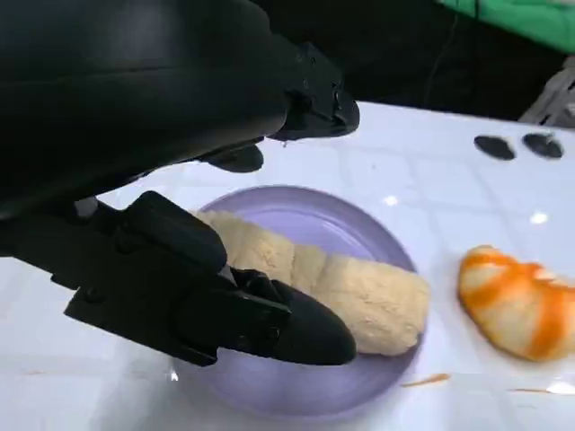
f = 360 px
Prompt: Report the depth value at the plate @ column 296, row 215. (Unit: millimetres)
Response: I'd estimate 350 mm.

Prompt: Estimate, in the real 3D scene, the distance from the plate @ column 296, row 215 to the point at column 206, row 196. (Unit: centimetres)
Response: Roughly 9.2 cm in a straight line.

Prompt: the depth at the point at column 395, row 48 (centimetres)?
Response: I'd estimate 73.4 cm.

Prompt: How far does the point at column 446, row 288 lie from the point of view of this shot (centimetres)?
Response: About 33.1 cm.

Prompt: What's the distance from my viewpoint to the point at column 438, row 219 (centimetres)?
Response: Somewhere near 39.5 cm.

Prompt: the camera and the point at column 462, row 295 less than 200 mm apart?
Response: no

